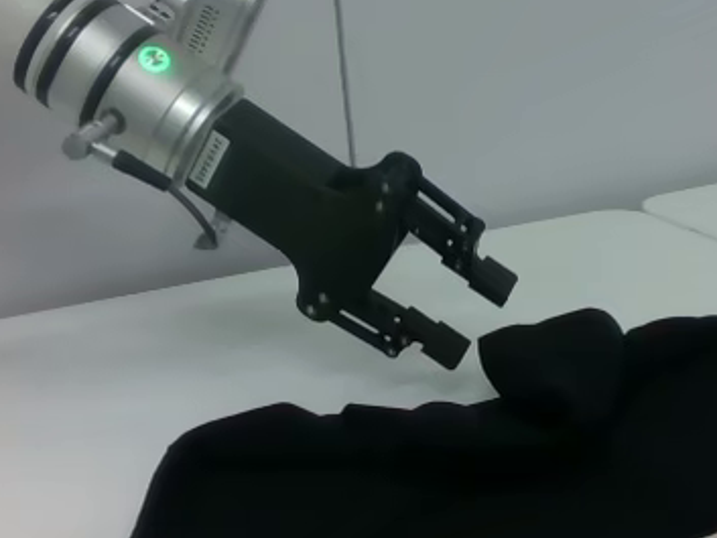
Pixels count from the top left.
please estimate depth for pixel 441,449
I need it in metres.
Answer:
0.503 metres
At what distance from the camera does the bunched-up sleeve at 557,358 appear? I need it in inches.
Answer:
21.4 inches
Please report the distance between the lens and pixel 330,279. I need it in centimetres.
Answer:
54.3 centimetres
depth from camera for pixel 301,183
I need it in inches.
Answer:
21.0 inches
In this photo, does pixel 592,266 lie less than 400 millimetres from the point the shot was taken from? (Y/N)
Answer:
N
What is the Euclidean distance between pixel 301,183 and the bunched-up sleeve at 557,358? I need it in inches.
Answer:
5.4 inches
